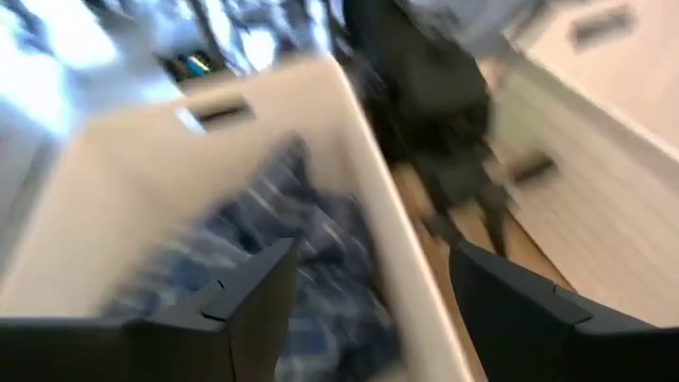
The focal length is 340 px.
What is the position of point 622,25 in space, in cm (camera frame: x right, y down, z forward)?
(33.9, -20.4, 41.3)

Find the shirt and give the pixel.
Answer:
(333, 256)

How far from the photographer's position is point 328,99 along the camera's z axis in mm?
380

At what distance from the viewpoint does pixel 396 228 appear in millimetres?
236

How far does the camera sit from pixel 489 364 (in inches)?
3.25

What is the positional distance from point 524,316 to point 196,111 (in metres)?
0.393

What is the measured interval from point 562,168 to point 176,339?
1.266 ft

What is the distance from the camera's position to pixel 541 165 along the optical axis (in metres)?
0.344

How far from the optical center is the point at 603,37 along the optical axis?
416mm

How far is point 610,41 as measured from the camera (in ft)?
1.392

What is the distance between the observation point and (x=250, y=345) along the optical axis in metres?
0.068

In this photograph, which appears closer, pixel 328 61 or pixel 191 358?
pixel 191 358

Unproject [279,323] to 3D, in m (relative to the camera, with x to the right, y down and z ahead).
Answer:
(-0.016, 0.032, 0.086)

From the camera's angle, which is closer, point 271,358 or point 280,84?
point 271,358

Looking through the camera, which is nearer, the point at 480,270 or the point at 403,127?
the point at 480,270

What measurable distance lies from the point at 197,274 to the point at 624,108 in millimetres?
560

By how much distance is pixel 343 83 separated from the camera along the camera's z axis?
0.339m

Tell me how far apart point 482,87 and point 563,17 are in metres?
0.195
